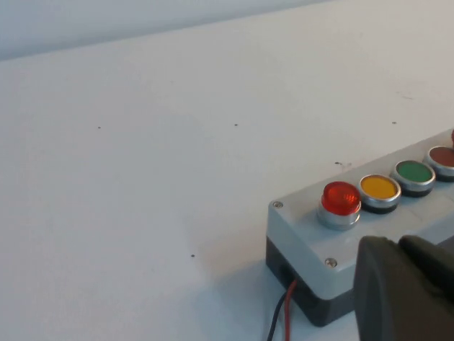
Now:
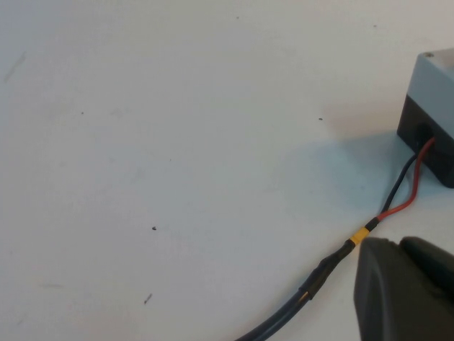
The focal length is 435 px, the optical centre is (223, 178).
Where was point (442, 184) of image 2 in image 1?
[311, 323]
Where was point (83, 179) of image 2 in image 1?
out of view
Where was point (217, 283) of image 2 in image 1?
out of view
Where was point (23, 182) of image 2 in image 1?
out of view
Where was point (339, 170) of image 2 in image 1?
[215, 321]
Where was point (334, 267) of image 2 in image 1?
out of view
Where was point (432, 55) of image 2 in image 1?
[281, 204]
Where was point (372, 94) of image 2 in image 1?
[241, 213]
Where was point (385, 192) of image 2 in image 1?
out of view
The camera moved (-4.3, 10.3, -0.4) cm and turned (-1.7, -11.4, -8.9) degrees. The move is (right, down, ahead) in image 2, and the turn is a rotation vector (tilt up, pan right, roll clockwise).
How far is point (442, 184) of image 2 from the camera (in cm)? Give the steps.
In image 1: (311, 323)
Lens distortion: small
With the camera's turn undone = (311, 323) rotated by (1.7, 11.4, 8.9) degrees = (380, 336)
Disparity in y = 336 - 184 = 152 px
Pixels from centre = 336 - 178 = 158 px
Depth = (focal length * move down - pixels from centre * move ahead) / disparity = (435 * 10.3 - 158 * (-0.4)) / 152 = (4480.5 - (-63.2)) / 152 = 4543.7 / 152 = 29.9 cm
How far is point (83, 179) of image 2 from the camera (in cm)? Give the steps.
In image 1: out of view, so can't triangulate
Depth ≈ 32.7 cm
